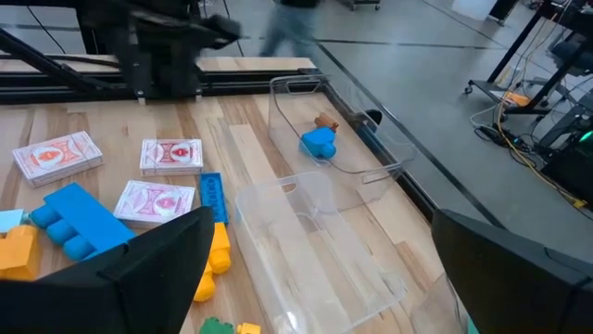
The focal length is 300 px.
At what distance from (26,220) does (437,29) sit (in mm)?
5470

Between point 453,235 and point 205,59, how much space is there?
77.3 centimetres

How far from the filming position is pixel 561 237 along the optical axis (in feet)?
6.32

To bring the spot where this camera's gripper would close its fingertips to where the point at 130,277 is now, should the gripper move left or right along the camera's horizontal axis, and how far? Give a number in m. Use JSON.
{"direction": "left", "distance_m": 0.045}

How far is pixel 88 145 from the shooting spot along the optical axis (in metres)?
0.46

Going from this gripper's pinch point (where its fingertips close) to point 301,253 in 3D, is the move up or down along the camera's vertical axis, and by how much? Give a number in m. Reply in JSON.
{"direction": "down", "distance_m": 0.102}

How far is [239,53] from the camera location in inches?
109.10

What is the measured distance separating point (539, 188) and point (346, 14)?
3357 mm

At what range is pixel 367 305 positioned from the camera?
15.47 inches

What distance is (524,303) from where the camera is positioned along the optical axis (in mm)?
69

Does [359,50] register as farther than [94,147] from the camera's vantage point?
Yes

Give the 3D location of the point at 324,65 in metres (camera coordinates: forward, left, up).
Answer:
(2.982, -0.283, 1.013)

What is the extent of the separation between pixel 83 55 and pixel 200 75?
26.2 centimetres

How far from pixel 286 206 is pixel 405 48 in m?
3.98

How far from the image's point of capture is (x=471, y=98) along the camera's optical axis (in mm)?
3148

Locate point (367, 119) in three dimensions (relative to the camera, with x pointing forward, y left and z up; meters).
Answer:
(0.669, -0.158, 0.108)

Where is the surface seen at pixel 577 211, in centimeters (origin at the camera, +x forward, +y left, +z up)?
(216.5, -203.2, -31.6)

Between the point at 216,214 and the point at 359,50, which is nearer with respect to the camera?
the point at 216,214

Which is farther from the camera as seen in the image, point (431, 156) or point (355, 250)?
point (431, 156)

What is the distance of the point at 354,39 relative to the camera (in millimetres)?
3667

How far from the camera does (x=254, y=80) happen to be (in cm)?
72.4

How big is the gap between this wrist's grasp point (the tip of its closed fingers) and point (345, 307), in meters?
0.32

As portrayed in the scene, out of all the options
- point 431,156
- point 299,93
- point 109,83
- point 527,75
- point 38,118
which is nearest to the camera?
point 38,118

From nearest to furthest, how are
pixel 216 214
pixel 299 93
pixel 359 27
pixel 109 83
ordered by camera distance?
pixel 216 214 < pixel 109 83 < pixel 299 93 < pixel 359 27

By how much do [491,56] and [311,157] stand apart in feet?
16.30

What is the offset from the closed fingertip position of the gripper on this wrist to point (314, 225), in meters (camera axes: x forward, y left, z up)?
(0.357, -0.018, -0.070)

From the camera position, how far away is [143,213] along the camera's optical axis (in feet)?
1.30
